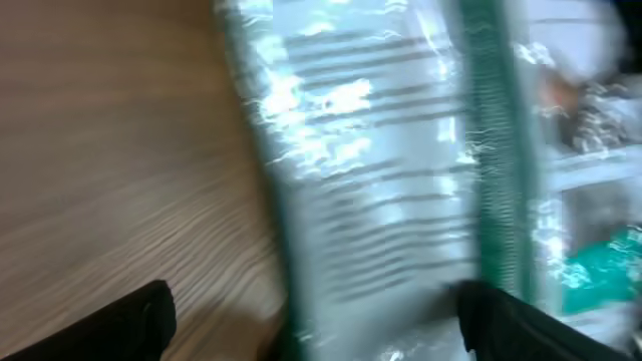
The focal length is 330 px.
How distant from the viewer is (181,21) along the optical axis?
450 millimetres

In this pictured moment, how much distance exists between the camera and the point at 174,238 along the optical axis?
1.125 feet

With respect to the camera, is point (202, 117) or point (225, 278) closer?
point (225, 278)

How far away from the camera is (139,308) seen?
0.256ft

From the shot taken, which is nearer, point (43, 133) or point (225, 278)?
point (43, 133)

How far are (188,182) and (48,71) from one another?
6.34 inches

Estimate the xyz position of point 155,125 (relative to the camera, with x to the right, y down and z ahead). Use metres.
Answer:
(-0.186, -0.063, 0.363)

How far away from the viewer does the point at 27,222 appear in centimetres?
23.8

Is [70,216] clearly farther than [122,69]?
No

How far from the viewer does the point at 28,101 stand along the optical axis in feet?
0.852

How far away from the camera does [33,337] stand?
0.222m

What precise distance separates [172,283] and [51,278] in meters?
0.104

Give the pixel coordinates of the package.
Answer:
(381, 171)

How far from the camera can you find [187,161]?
0.388 metres

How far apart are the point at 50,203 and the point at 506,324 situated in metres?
0.313

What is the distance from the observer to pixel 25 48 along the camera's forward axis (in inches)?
10.60

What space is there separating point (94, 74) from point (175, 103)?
0.093 m

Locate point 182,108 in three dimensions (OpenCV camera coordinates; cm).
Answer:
(-17.5, -9.1, 40.6)
